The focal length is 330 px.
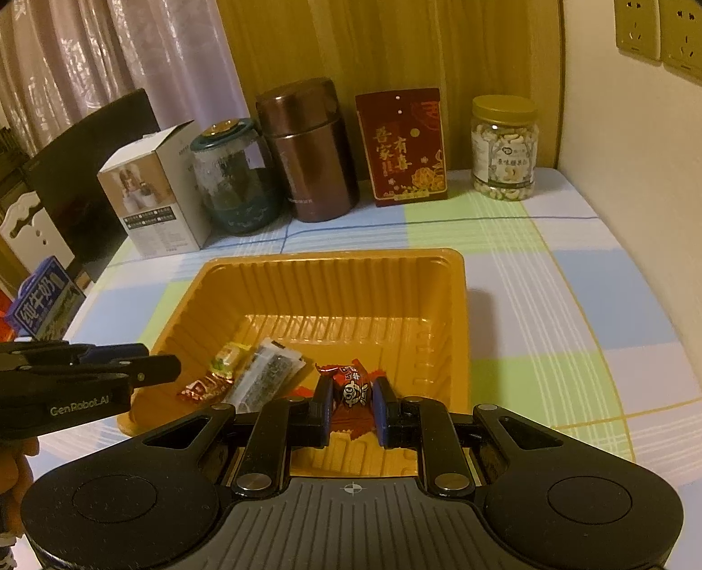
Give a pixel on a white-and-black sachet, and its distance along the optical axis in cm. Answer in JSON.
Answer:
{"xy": [267, 375], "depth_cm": 28.3}

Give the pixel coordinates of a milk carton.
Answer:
(41,302)

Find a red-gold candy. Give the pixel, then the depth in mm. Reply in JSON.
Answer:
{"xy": [204, 388], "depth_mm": 284}

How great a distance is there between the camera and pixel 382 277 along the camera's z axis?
310 mm

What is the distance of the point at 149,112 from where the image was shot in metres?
0.74

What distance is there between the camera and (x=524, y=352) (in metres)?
0.27

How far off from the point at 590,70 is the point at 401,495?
543 millimetres

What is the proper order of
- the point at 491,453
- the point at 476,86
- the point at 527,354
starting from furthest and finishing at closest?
the point at 476,86
the point at 527,354
the point at 491,453

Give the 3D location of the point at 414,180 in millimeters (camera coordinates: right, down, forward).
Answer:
(88, -146, 449)

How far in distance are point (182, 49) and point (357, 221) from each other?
1244 millimetres

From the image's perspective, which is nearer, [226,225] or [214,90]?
[226,225]

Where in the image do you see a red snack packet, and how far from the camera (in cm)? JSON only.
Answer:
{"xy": [353, 388], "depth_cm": 13.2}

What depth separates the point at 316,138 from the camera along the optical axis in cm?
41.0

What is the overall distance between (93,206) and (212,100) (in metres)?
0.79

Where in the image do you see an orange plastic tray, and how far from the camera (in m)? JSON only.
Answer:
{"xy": [448, 307], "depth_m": 0.259}

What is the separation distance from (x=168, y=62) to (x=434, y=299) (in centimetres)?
150.3

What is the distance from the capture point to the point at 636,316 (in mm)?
265

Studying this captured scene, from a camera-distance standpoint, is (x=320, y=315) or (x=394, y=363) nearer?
(x=394, y=363)

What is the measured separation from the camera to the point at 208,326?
33.3cm

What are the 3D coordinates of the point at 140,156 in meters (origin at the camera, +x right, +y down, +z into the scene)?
(-0.295, -0.185, 0.383)

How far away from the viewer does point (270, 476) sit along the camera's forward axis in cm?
5.7

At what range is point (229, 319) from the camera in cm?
36.2

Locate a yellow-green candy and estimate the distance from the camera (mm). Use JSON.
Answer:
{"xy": [227, 359], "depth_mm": 316}
